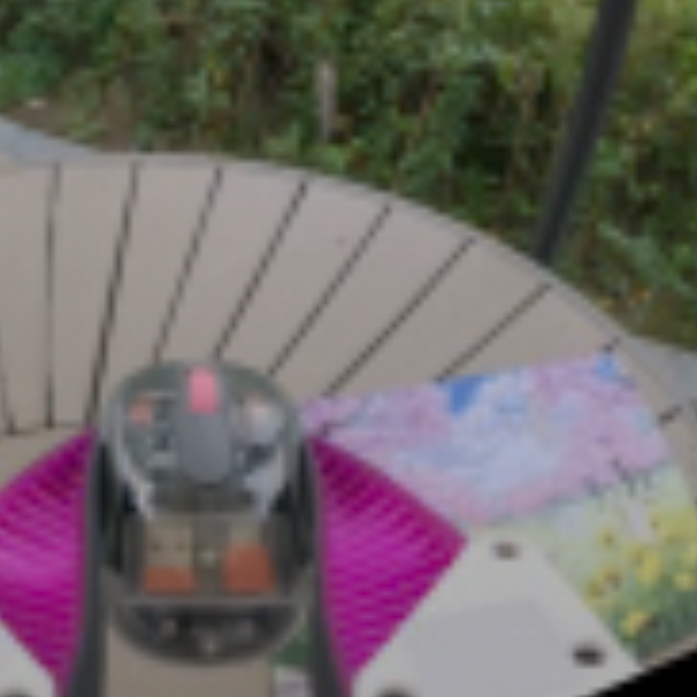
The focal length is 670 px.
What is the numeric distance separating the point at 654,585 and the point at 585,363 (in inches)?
6.91

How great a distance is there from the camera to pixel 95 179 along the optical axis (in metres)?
0.53

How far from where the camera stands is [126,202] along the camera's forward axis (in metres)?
0.52

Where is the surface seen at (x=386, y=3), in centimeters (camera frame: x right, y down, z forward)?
(12.2, -83.0, 149.6)

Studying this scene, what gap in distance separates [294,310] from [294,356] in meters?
0.04

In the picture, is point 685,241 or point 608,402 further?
point 685,241

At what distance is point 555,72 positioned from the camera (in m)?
1.43

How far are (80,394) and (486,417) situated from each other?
9.91 inches

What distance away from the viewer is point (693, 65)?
4.631ft

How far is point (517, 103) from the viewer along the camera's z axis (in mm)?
1505

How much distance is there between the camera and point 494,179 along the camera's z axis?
1677 mm

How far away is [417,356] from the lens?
1.484 feet

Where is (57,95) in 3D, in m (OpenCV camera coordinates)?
(-0.980, -0.841, 2.005)

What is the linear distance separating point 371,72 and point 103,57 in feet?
3.01

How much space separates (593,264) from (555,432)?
1313mm

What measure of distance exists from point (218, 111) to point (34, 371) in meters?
1.54

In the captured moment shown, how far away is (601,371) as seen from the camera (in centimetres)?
45.8

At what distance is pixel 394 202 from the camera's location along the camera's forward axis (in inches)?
22.29

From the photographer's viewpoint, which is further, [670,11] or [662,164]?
[662,164]

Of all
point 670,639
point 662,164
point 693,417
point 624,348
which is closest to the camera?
point 670,639

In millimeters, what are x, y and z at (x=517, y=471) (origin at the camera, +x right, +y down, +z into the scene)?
(104, 78, 397)

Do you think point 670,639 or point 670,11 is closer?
point 670,639

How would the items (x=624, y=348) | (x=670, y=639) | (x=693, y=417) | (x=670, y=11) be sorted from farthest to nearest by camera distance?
(x=670, y=11)
(x=624, y=348)
(x=693, y=417)
(x=670, y=639)
